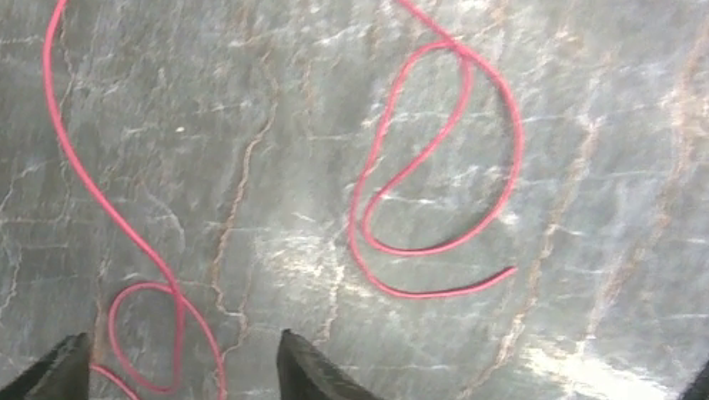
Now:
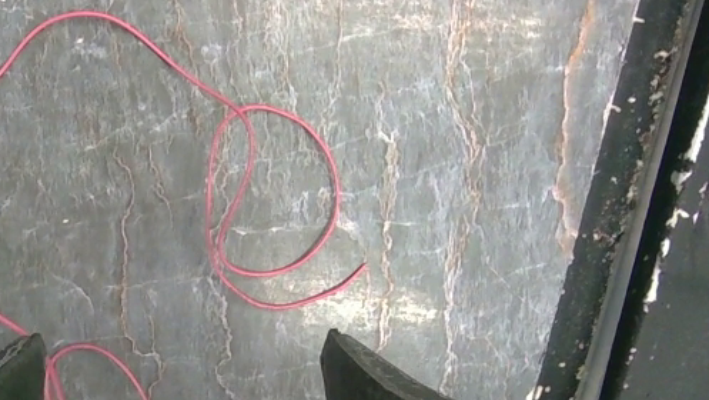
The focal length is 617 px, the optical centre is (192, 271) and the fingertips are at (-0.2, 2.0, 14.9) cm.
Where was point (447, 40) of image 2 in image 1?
[704, 20]
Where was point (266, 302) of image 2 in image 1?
[387, 284]
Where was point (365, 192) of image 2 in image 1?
[542, 183]
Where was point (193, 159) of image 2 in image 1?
[356, 91]
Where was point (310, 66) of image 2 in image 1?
[532, 10]
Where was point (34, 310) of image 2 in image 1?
[112, 230]
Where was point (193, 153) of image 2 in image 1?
[358, 84]
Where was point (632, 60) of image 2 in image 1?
out of view
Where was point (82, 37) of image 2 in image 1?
out of view
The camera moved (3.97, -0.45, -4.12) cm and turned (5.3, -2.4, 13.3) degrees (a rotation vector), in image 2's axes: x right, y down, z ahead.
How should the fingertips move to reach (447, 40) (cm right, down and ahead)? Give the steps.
In image 1: (704, 20)
Lens distortion: small
Corrected for the turn = (704, 20) rotated by (-5.3, 2.4, -13.3) degrees = (661, -35)
Disparity in x = 661 − 447 = 214 px
Pixels from centre = 661 − 192 = 469 px
Depth = (focal length × move right − pixels from centre × move ahead) / disparity = (617 × 3.97 − 469 × (-4.12)) / 214 = (2449.49 − (-1932.28)) / 214 = 4381.77 / 214 = 20.5 cm
Right of the camera = (x − centre x) × depth / focal length = (447 − 192) × 20.5 / 617 = 8.5 cm
Down from the camera = (y − centre y) × depth / focal length = (40 − 271) × 20.5 / 617 = -7.7 cm
From the fingertips = (right, down, depth) − fingertips = (8.5, -7.7, 20.5) − (-0.2, 2.0, 14.9) = (8.7, -9.7, 5.6) cm
Would the fingertips close on that exact spot? no
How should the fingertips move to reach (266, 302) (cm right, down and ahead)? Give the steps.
In image 1: (387, 284)
Lens distortion: small
Corrected for the turn = (387, 284) rotated by (-5.3, 2.4, -13.3) degrees = (421, 292)
Disparity in x = 421 − 266 = 155 px
Pixels from centre = 421 − 192 = 229 px
Depth = (focal length × move right − pixels from centre × move ahead) / disparity = (617 × 3.97 − 229 × (-4.12)) / 155 = (2449.49 − (-943.48)) / 155 = 3392.97 / 155 = 21.9 cm
Right of the camera = (x − centre x) × depth / focal length = (266 − 192) × 21.9 / 617 = 2.6 cm
Down from the camera = (y − centre y) × depth / focal length = (302 − 271) × 21.9 / 617 = 1.1 cm
From the fingertips = (right, down, depth) − fingertips = (2.6, 1.1, 21.9) − (-0.2, 2.0, 14.9) = (2.8, -0.9, 7.0) cm
Would the fingertips close on that exact spot? no
